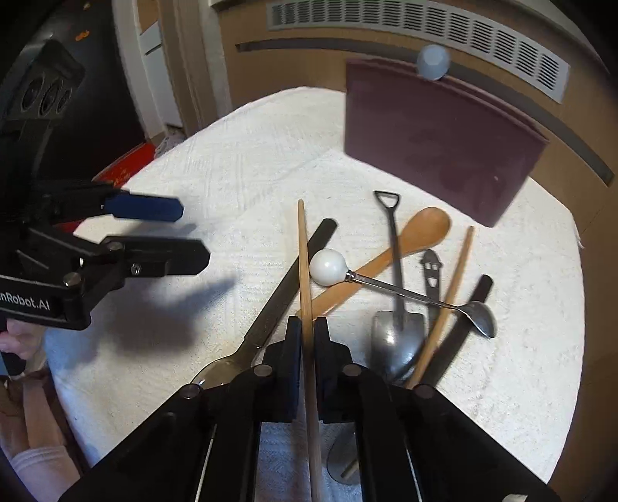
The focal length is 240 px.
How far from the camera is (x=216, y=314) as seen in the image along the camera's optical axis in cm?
13.7

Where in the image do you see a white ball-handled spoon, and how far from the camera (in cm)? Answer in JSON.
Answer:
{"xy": [326, 267], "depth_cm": 14.0}

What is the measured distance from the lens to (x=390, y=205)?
7.39 inches

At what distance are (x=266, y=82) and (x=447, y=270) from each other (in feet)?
2.00

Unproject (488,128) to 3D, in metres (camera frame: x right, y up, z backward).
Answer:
(0.134, 0.099, -0.116)

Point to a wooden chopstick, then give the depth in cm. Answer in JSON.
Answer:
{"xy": [303, 251], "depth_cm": 15.3}

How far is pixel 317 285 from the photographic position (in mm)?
148

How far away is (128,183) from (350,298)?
0.30 metres

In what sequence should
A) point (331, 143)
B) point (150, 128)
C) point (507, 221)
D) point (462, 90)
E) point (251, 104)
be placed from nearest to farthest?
point (462, 90) < point (507, 221) < point (331, 143) < point (251, 104) < point (150, 128)

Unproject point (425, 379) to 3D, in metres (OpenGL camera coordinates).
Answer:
(0.065, -0.064, -0.107)

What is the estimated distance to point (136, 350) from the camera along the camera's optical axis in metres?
0.12

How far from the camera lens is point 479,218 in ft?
0.57

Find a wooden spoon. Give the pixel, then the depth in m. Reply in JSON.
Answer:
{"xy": [420, 231], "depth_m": 0.163}

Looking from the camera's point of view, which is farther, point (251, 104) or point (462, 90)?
point (251, 104)

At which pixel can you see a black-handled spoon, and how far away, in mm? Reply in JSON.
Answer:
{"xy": [286, 278], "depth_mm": 148}

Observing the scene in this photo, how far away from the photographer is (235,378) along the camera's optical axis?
7.3 cm

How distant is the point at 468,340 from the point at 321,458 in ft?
0.37

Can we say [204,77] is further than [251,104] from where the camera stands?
Yes

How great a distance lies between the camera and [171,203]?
14.5 cm

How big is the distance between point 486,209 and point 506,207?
21mm

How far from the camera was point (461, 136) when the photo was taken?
0.14 metres

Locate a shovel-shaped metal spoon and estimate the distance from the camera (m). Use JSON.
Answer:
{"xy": [393, 270], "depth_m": 0.150}
